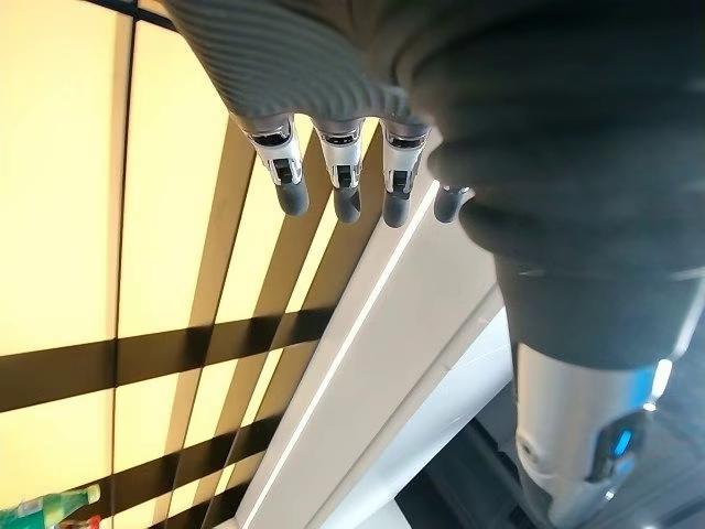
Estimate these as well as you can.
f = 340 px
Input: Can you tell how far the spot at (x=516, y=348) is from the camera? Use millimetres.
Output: 80 millimetres
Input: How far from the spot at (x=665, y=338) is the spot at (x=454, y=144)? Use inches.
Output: 2.0 inches
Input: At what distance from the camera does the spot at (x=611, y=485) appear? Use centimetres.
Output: 8.3 centimetres
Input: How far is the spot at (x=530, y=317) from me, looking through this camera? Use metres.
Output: 0.071 metres
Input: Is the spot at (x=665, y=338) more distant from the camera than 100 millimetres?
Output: no
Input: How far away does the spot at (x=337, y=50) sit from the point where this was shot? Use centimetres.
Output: 7.5 centimetres
